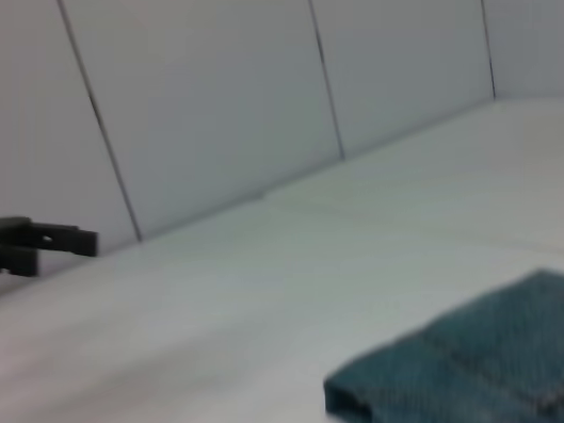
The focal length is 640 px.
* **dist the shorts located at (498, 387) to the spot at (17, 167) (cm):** 66.9
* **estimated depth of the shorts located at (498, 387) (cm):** 39.7
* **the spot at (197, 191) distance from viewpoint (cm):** 97.6
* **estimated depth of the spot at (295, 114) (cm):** 104.8
